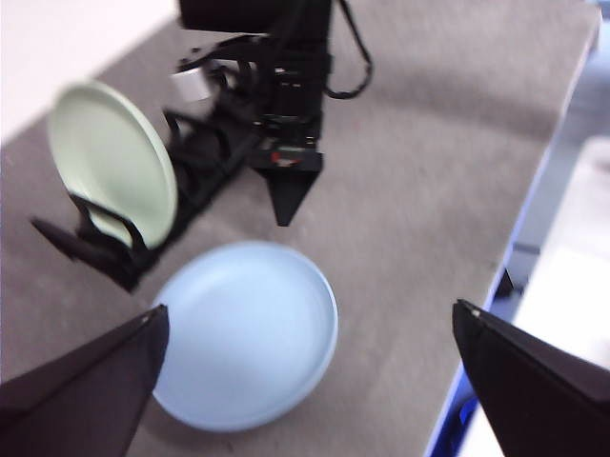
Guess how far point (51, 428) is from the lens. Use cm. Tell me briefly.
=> The camera is separated from point (51, 428) by 8.0cm.
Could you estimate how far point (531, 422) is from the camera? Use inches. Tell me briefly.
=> In camera coordinates, point (531, 422) has a depth of 3.8in.
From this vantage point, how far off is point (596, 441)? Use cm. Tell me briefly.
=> Measured from the camera, point (596, 441) is 7.7cm away.
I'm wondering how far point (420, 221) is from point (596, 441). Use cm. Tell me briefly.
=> From point (596, 441) to point (420, 221) it is 44.4cm.
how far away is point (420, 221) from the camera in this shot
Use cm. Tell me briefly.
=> From the lens, point (420, 221) is about 51.2cm away.
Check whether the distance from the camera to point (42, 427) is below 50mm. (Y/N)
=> N
